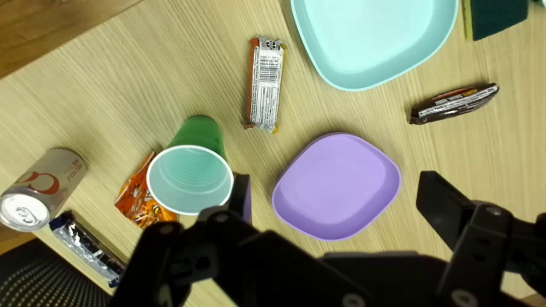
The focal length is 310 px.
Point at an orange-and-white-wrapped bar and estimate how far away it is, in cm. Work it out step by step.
Pixel: (266, 83)
Edges: (249, 82), (280, 86)
Size in pixels = sqrt((280 - 249)^2 + (86 - 82)^2) = 31 px
Physical size ≈ 3.9 cm
Distance = focal length * physical size / size in pixels = 310 * 3.9 / 31 = 39.0 cm
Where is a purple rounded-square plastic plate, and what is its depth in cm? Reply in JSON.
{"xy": [337, 183], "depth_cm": 51.4}
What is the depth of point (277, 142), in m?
0.47
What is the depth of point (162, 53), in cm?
38.5
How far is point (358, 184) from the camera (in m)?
0.52
